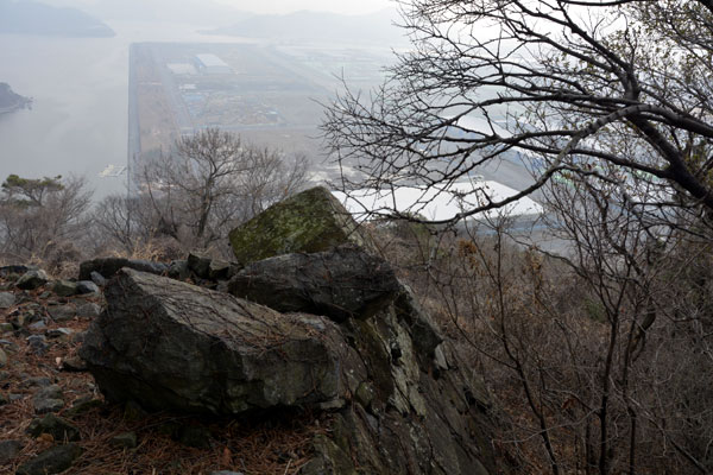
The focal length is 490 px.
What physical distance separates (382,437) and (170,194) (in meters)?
22.6

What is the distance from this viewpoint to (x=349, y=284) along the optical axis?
4.00 meters

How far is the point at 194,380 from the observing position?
2613mm

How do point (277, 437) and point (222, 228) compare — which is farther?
point (222, 228)

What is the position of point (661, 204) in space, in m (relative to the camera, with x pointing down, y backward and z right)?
(-0.32, -4.79, 2.99)

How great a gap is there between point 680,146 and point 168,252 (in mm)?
8594

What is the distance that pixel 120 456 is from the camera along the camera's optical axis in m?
2.52

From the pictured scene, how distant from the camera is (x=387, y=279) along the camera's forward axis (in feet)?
13.2

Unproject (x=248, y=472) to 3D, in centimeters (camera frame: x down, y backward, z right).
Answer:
(121, -253, -56)

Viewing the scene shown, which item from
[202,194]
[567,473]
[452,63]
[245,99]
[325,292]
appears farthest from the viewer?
[245,99]

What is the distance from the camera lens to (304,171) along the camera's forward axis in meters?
27.2

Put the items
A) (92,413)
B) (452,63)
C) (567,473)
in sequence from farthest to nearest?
(452,63) > (567,473) > (92,413)

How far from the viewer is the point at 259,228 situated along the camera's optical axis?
522 cm

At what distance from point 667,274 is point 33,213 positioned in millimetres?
30343

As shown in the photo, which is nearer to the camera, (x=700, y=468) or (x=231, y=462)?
(x=231, y=462)

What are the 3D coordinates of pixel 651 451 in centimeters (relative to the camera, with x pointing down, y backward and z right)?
(203, -462, 279)

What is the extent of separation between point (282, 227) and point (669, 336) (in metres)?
4.47

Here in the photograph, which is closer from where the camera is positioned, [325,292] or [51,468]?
[51,468]

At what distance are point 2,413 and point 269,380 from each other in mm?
1671

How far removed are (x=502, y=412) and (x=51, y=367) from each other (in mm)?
4474

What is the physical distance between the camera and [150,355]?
8.58ft

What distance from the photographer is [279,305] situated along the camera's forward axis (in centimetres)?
387

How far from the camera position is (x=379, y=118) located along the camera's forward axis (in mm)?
6773
